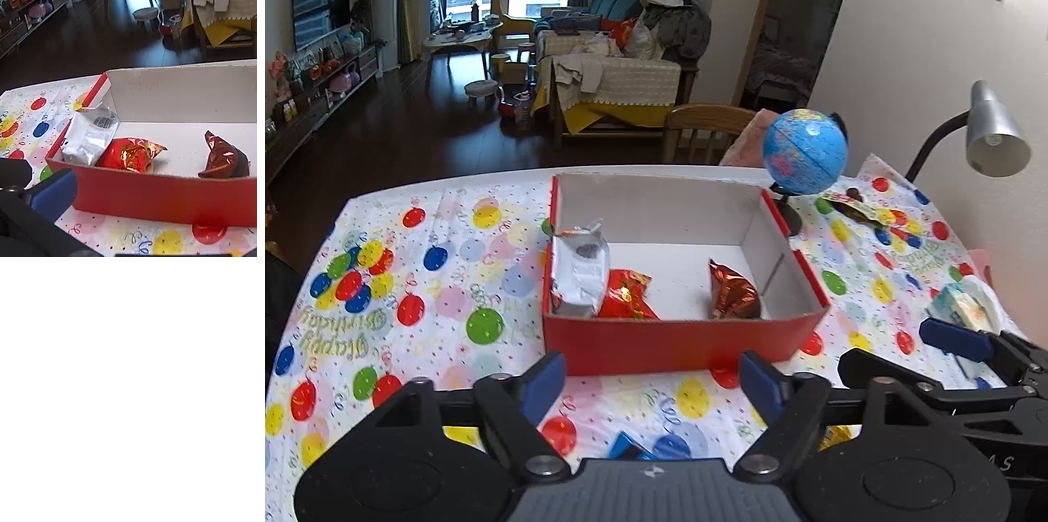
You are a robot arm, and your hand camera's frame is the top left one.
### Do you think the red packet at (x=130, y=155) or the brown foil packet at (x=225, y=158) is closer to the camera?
It's the brown foil packet.

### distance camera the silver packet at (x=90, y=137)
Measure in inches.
16.0 in or so.

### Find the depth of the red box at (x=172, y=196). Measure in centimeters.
Approximately 31.7 cm.

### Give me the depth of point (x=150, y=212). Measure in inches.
It's 14.2 in away.

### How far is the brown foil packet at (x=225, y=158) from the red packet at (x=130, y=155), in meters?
Roughly 0.123 m in a straight line.

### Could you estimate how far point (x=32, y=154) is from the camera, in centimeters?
Estimated at 54.6 cm.

